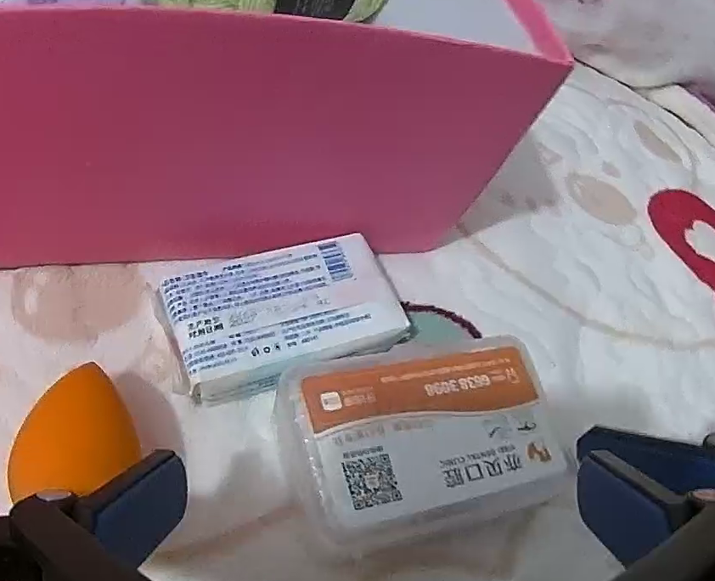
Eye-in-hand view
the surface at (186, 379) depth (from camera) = 19 cm.
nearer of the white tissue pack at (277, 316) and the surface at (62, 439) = The surface at (62, 439).
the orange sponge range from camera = 15 cm.
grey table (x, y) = Grey table not found.
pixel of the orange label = (425, 434)
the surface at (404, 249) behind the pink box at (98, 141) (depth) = 10 cm.
